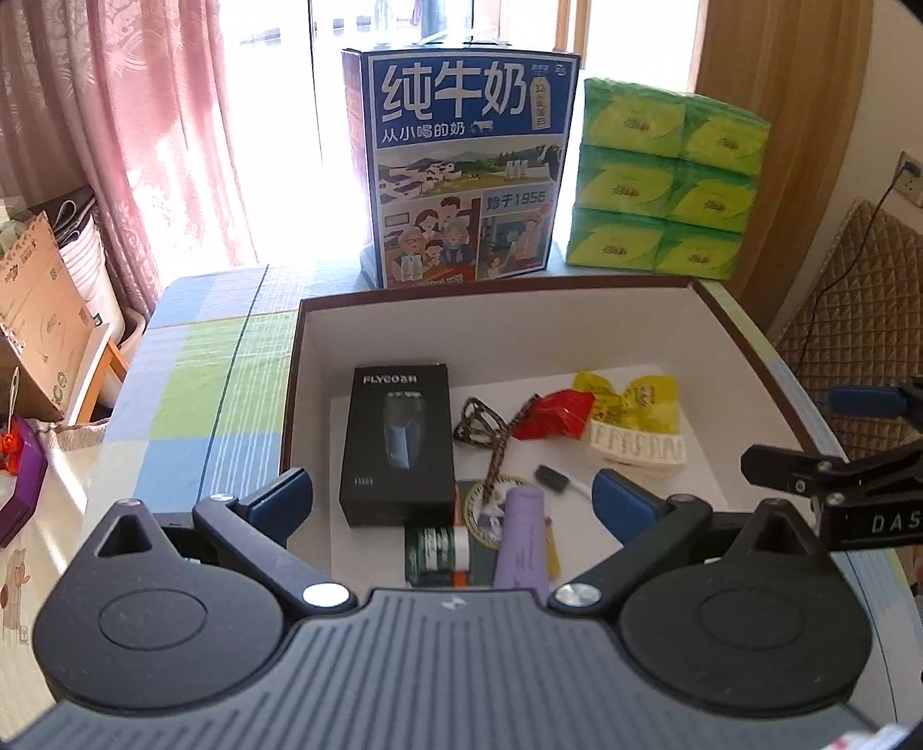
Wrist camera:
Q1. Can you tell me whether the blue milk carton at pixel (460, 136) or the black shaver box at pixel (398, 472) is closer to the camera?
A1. The black shaver box.

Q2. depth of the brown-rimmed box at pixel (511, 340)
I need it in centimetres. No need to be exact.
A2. Around 36 centimetres.

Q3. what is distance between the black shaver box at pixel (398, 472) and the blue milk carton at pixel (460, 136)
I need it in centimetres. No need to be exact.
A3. Around 30 centimetres.

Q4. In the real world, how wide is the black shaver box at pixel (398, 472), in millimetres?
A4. Around 76 millimetres.

